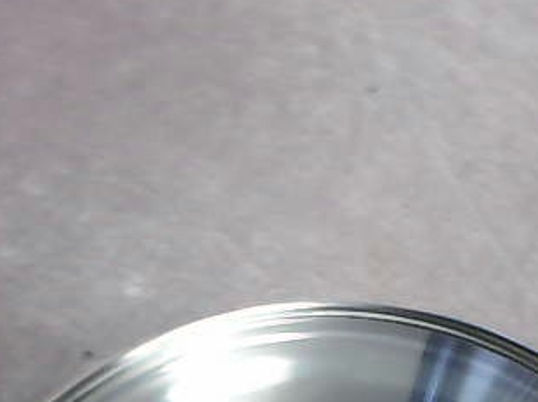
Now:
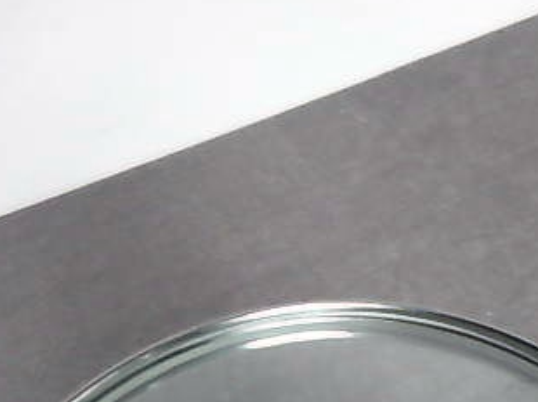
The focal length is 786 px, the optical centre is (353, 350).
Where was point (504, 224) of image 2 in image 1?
out of view
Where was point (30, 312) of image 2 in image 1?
out of view
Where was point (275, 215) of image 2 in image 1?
out of view
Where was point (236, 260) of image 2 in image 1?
out of view
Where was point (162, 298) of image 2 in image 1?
out of view
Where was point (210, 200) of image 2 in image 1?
out of view
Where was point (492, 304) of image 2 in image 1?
out of view
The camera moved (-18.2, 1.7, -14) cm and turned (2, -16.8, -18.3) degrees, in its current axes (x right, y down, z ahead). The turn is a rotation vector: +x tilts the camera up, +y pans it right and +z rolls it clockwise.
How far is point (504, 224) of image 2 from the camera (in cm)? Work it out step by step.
Same point in image 1: out of view, so can't triangulate
Depth by eye ≈ 54.7 cm
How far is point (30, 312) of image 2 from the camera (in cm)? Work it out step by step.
Same point in image 1: out of view, so can't triangulate
Depth by eye ≈ 50.2 cm
